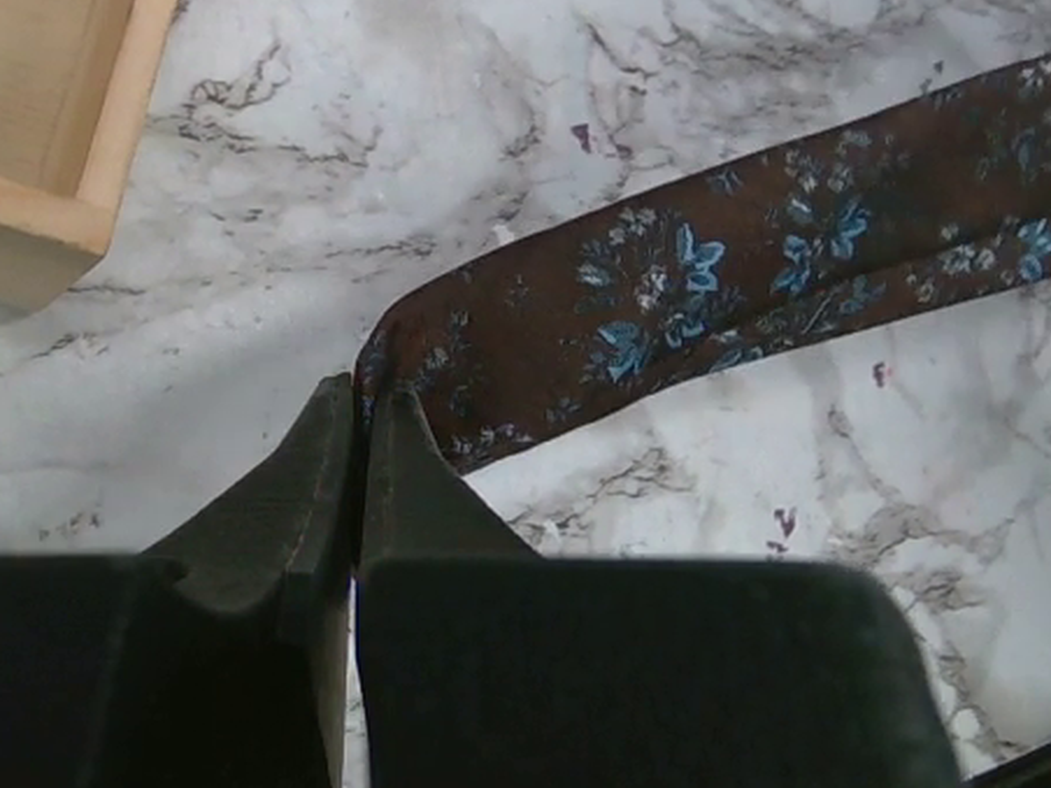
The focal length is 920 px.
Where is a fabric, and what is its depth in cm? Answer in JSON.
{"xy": [994, 182], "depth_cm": 18.8}
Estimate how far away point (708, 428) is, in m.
0.272
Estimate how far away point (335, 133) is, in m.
0.221
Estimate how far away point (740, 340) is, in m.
0.186
